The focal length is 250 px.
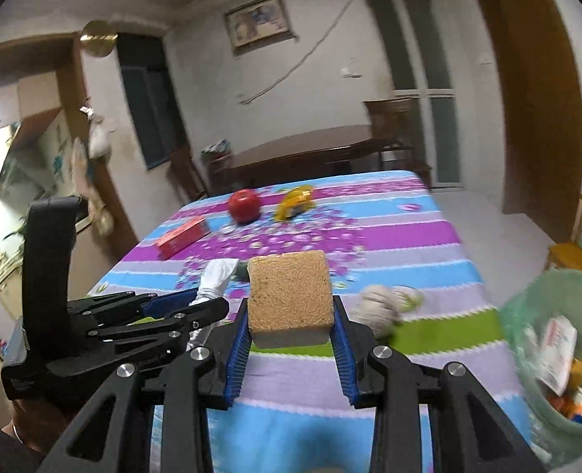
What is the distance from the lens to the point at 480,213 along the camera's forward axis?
1570mm

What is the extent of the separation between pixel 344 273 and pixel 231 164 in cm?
122.6

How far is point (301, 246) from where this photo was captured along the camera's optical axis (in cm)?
41.8

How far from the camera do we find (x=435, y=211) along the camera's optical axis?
1.355ft

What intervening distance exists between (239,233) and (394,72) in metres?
2.134

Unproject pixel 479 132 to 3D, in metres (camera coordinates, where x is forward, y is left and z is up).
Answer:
(1.639, -1.673, 0.948)

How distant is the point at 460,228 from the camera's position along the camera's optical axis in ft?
4.895

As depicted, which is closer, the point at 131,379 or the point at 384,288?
the point at 131,379

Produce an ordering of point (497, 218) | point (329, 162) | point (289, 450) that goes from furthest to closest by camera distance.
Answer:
point (497, 218)
point (329, 162)
point (289, 450)

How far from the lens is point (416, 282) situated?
0.276 m

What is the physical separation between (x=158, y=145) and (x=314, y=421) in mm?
2178

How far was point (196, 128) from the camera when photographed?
7.430ft

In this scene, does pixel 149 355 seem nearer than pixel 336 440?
Yes

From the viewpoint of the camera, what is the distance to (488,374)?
0.143 metres

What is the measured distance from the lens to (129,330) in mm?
126

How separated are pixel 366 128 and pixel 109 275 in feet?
5.560

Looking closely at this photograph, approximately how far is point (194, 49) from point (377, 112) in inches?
74.71

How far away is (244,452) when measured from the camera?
0.477ft

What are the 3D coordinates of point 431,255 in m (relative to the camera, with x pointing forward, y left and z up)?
(0.310, -0.194, -0.025)

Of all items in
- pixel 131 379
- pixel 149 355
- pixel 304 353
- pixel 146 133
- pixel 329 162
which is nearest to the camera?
pixel 131 379

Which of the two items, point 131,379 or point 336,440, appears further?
point 336,440

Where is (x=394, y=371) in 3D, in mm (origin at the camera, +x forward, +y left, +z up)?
(63, -31, -40)

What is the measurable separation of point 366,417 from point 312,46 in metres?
2.404
